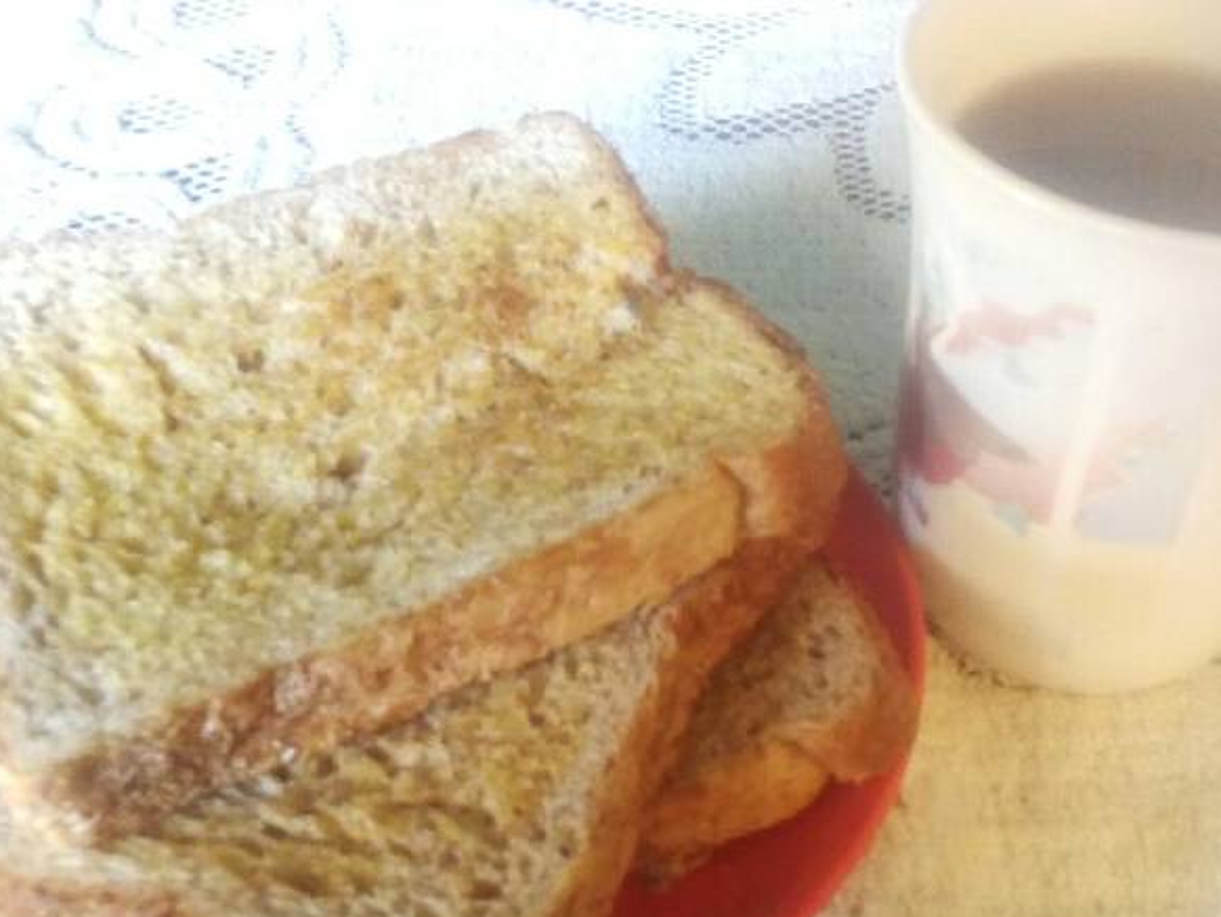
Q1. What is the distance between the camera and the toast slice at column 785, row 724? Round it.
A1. 0.33 m

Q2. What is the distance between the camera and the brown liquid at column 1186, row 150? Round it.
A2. 0.35 m

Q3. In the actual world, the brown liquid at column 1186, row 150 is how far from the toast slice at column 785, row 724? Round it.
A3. 0.10 m

